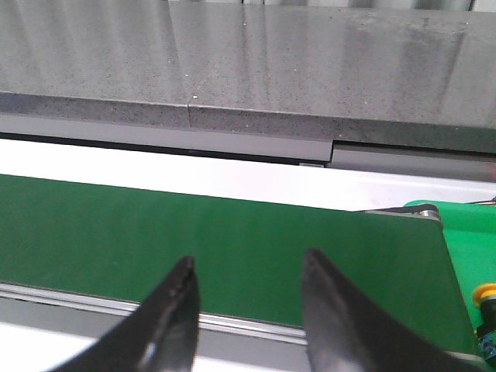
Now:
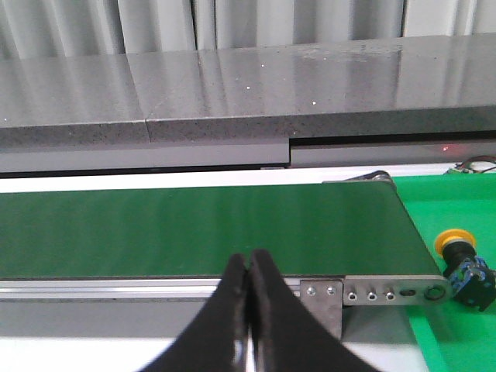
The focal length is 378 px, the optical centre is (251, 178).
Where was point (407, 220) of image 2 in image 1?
[451, 275]
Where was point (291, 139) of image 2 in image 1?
[335, 141]
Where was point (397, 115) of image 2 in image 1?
[455, 130]
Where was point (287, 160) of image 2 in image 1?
[327, 159]
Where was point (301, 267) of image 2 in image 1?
hidden
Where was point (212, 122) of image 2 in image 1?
[256, 115]
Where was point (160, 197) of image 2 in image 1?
[199, 205]
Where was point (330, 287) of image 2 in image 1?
hidden
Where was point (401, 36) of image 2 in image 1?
[469, 8]
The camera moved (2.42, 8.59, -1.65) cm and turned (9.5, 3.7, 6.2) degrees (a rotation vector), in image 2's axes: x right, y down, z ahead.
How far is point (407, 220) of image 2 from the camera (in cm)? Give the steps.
In image 1: (451, 275)
Lens distortion: small
Corrected for the turn = (451, 275) rotated by (-9.5, -3.7, -6.2) degrees = (443, 319)
Parallax in y = 319 - 220 = 99 px
Pixels from centre = 319 - 178 = 141 px
Depth = (focal length × move down - pixels from centre × move ahead) / parallax = (378 × 8.59 - 141 × (-1.65)) / 99 = (3247.02 - (-232.65)) / 99 = 3479.67 / 99 = 35.1 cm
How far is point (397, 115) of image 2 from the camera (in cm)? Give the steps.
In image 1: (455, 130)
Lens distortion: small
Corrected for the turn = (455, 130) rotated by (-9.5, -3.7, -6.2) degrees = (420, 174)
Parallax in y = 174 - 115 = 59 px
Pixels from centre = 174 - 178 = -4 px
Depth = (focal length × move down - pixels from centre × move ahead) / parallax = (378 × 8.59 - (-4) × (-1.65)) / 59 = (3247.02 - 6.6) / 59 = 3240.42 / 59 = 54.9 cm
